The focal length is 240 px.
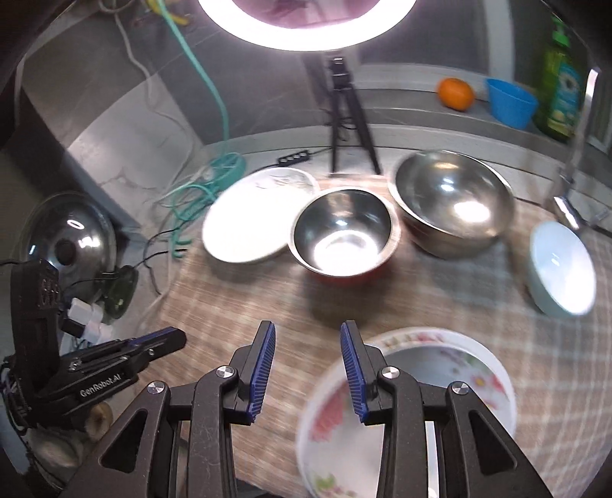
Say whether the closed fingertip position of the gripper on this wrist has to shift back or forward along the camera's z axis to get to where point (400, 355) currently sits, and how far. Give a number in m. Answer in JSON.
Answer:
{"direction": "forward", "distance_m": 0.046}

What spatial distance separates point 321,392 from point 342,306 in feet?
0.317

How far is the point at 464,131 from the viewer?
0.319 metres

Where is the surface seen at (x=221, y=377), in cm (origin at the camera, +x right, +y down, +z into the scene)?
(-3.1, 4.0, 7.4)

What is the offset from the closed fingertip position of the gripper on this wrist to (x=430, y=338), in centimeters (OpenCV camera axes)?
(10.9, 2.8, 5.4)

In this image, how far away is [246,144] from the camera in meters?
0.531

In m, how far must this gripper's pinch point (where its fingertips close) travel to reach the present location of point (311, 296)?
0.139

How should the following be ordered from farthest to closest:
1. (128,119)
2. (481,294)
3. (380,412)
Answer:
(128,119)
(481,294)
(380,412)

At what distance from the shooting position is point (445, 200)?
9.77 inches

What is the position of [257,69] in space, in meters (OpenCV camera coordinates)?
(-0.100, -0.392, 0.344)

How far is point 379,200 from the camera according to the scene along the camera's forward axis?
0.238 metres

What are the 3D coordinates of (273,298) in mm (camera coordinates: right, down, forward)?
(-41, 39, 283)

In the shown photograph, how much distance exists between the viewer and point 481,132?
0.985 ft

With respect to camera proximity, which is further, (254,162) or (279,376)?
(254,162)

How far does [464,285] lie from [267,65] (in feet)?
1.619

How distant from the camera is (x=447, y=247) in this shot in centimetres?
19.4

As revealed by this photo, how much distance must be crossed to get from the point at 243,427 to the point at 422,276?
262mm

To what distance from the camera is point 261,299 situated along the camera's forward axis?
11.27 inches

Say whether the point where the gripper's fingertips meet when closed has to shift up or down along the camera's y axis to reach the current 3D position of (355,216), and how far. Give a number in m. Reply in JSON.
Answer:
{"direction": "up", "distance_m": 0.094}

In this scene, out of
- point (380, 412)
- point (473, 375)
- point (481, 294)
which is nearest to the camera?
point (380, 412)

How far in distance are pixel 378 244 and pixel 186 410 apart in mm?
232

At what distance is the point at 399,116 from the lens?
35.8cm

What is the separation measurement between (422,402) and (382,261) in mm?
149

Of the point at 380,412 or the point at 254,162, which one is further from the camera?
the point at 254,162

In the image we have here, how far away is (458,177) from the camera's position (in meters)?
0.237

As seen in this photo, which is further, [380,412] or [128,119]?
[128,119]

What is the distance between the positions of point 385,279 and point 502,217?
0.512 ft
